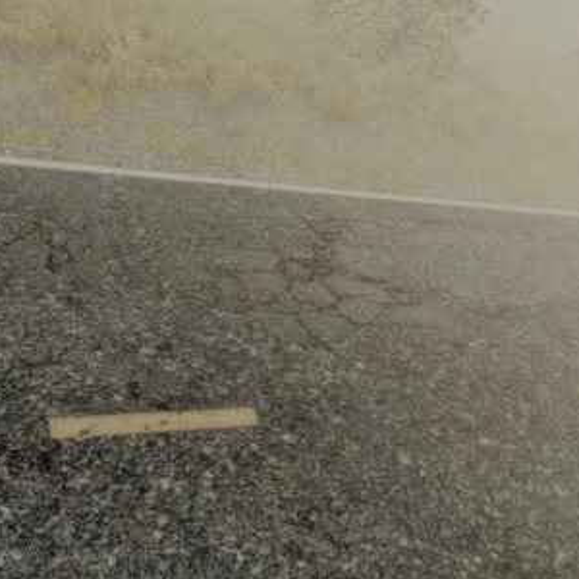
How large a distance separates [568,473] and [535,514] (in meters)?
0.77

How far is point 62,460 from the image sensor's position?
14.8 feet

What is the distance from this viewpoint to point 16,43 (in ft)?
28.8

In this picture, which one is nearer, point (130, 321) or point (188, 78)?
point (130, 321)

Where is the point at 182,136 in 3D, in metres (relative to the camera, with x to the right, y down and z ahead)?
(-1.59, -2.25, 8.73)

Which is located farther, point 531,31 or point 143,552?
point 531,31

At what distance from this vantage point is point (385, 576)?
5.00 m

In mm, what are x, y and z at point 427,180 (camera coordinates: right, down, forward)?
(2259, -1885, 10744)

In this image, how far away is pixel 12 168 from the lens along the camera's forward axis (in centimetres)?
666

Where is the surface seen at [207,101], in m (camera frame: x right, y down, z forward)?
(-1.39, -3.13, 9.92)

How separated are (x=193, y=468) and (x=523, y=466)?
333cm

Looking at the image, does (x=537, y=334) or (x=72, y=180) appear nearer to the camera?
(x=72, y=180)

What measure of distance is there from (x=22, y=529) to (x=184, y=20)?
9970 mm

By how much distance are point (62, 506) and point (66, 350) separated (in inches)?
54.2

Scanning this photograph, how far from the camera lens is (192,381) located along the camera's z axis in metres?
5.49

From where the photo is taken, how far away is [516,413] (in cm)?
690

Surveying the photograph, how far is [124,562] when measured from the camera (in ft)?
13.9

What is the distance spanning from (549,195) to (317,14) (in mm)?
6188

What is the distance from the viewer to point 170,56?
35.6 feet

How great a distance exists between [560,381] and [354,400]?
9.40 feet

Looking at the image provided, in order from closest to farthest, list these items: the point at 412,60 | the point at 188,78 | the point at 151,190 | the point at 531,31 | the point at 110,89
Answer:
the point at 151,190
the point at 110,89
the point at 188,78
the point at 412,60
the point at 531,31

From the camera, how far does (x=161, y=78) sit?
9.53 metres

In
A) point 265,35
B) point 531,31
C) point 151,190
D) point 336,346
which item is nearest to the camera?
point 336,346
